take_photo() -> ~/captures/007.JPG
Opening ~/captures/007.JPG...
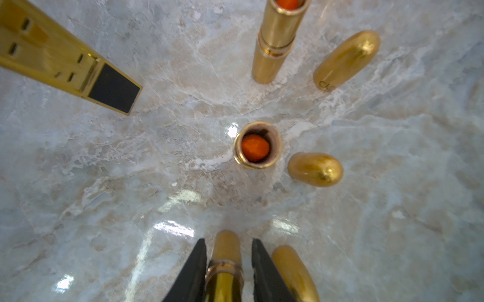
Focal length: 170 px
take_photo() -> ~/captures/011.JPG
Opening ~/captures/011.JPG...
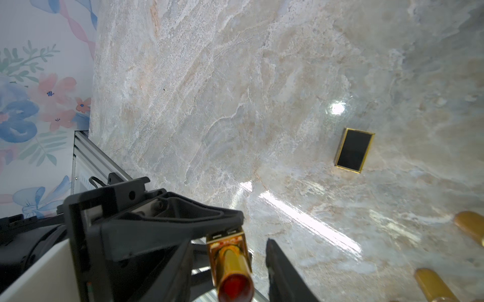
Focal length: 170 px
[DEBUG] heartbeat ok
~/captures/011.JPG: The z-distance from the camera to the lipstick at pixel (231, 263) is 3 inches.
